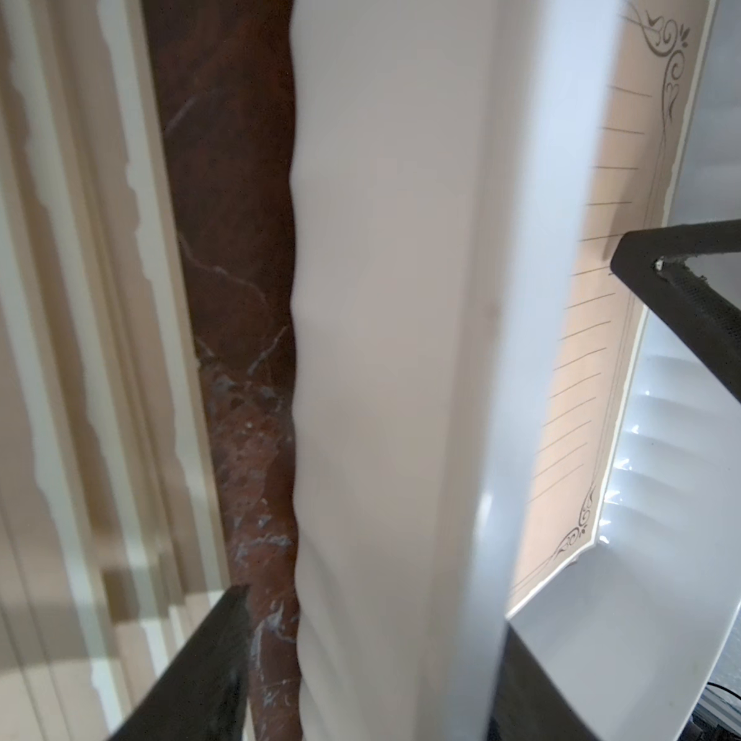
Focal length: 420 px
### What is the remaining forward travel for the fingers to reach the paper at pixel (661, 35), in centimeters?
12.5 cm.

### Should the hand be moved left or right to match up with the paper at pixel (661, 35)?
Right.

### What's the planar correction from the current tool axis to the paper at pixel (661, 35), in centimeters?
Right: 11.2 cm / up: 12.2 cm.

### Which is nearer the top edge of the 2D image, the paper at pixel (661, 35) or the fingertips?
The paper at pixel (661, 35).

